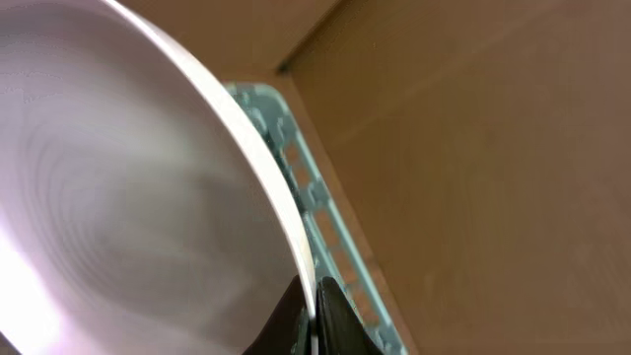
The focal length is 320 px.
greater camera distance (the spot at pixel <406, 90>, the spot at pixel <319, 295>): the spot at pixel <406, 90>
the spot at pixel <564, 141> depth from viewpoint: 13 inches
the spot at pixel <378, 197> depth (from camera): 20 inches
depth reading for the spot at pixel <429, 51>: 17 inches
depth of the spot at pixel <89, 317>: 6 inches
d(the spot at pixel <319, 295>, the spot at pixel <378, 197>): 17 inches
